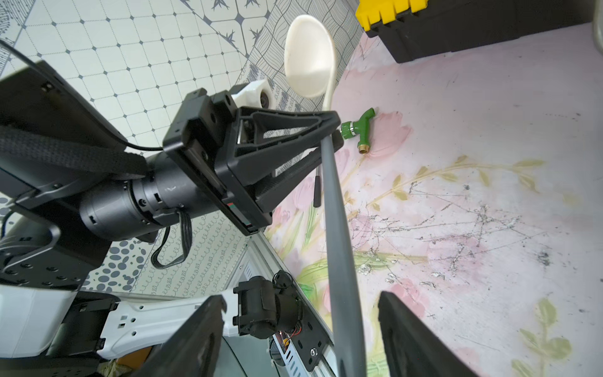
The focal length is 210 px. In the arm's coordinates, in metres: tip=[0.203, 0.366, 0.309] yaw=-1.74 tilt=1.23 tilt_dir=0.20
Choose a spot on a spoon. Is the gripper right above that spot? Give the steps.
Spoon: at (311, 60)
Going straight down, the gripper lands at: (465, 331)
Offset right in the picture: about 0.001 m
Offset up in the picture: about 0.218 m
Picture right, in the arm's axes = (cos(yaw), sin(yaw)) = (cos(-1.74), sin(-1.74)) = (-0.168, -0.986)
Picture up, in the arm's axes = (-sin(yaw), cos(yaw)) = (0.986, -0.168)
Move = offset right * picture right + offset up * picture up = 0.001 * (-0.168, -0.986) + 0.218 * (0.986, -0.168) = (0.215, -0.038) m
Goal = tip + move = (0.203, 0.366) + (0.215, -0.038) = (0.418, 0.328) m
Distance to move = sqrt(0.215^2 + (-0.038)^2) = 0.218 m
Lined up (within 0.02 m)? 0.218 >= 0.02, so no
